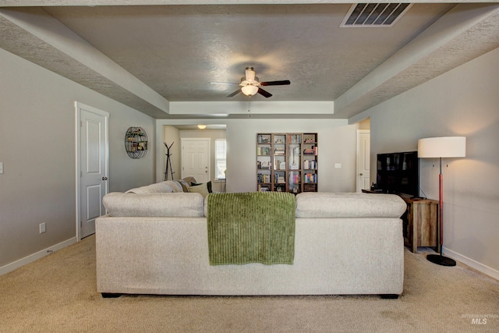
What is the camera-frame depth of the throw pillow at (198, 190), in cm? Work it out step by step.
Edges: (189, 191), (208, 187)
Actual size parallel to the image plane ≈ 28.7 cm
Size in the image = √((208 - 189)² + (191 - 187)²) = 19 px
Focal length ≈ 240 px
Depth = focal length × actual size / size in the image = 240 × 28.7 / 19 = 362.5 cm
